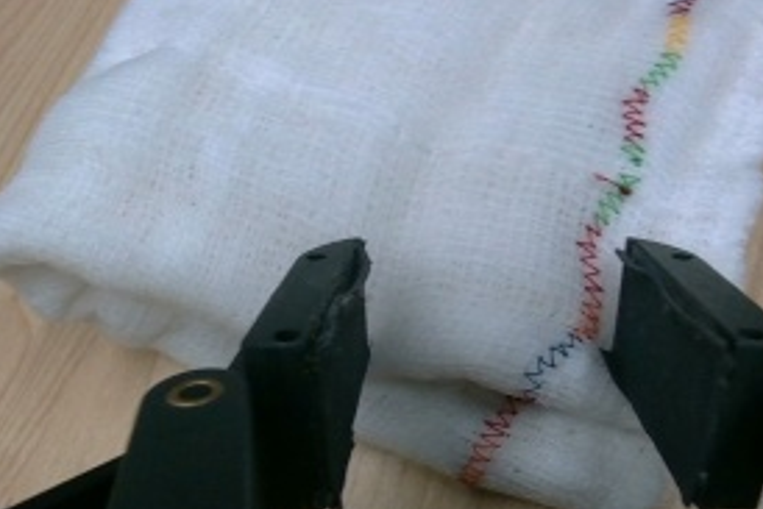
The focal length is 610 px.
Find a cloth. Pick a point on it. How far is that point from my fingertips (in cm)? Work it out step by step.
Where the fingertips would meet: pixel (508, 317), depth ≈ 11.2 cm
Cloth: pixel (491, 120), depth ≈ 11.2 cm
Ahead = object depth - fingertip depth = 11.2 - 11.2 = 0.0 cm
Right of the fingertips ≈ -0.3 cm
Down from the fingertips ≈ -3.6 cm
Straight-line distance = sqrt(ahead^2 + right^2 + down^2) = sqrt(0.0^2 + (-0.3)^2 + (-3.6)^2) = 3.6 cm
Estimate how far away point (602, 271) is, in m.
0.10
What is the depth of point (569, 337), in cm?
10.2
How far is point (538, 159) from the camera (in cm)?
11.0
